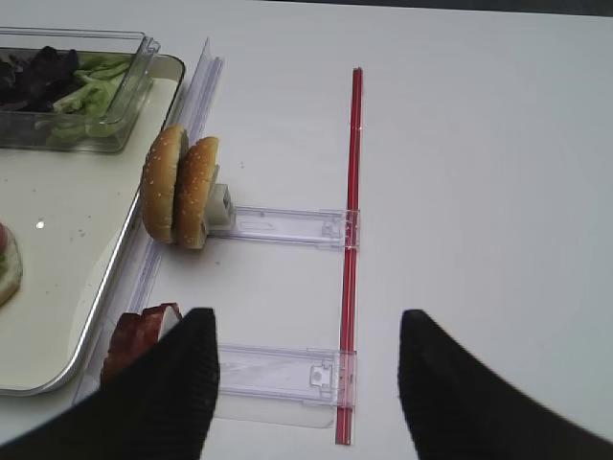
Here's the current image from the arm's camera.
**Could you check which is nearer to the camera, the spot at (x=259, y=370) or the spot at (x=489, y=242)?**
The spot at (x=259, y=370).

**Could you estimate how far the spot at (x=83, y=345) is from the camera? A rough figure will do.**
325 mm.

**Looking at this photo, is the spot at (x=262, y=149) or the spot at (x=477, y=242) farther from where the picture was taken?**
The spot at (x=262, y=149).

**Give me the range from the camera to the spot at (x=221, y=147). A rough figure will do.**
464 mm.

